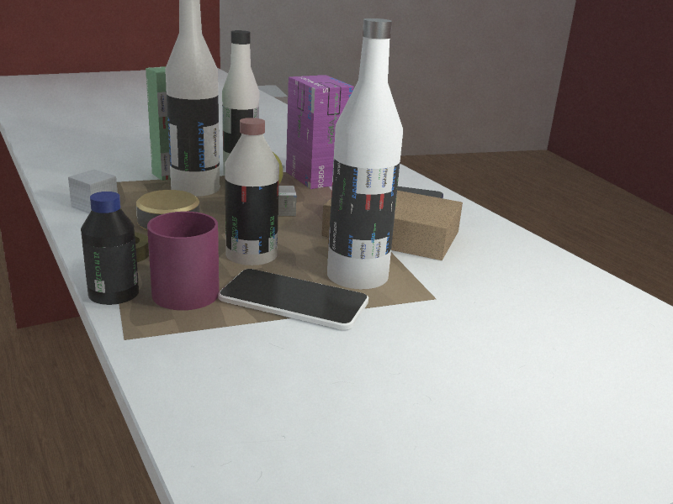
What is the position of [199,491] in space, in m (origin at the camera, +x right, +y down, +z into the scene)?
(-0.102, 0.179, 0.511)

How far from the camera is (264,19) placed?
10.790 ft

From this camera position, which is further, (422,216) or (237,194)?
(422,216)

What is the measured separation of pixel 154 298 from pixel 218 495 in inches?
11.88

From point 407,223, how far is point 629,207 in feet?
8.954

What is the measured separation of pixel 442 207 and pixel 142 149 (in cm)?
60.2

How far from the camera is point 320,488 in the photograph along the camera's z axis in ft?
1.709

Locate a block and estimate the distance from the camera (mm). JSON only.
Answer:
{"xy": [89, 186], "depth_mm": 951}

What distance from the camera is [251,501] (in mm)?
505

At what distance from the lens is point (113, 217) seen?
0.720 metres

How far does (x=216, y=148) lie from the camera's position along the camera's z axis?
1051 mm

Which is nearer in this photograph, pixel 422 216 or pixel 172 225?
pixel 172 225

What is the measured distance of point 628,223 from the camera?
10.137ft

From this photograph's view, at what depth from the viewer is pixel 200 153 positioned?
1.030 meters

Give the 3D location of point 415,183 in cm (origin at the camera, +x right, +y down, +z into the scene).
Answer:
(13.6, -11.7, 117.1)

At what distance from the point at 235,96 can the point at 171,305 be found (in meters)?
0.461

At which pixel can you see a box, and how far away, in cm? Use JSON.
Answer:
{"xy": [314, 127], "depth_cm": 107.1}

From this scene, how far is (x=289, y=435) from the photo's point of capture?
573 millimetres

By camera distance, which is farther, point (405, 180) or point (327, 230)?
point (405, 180)
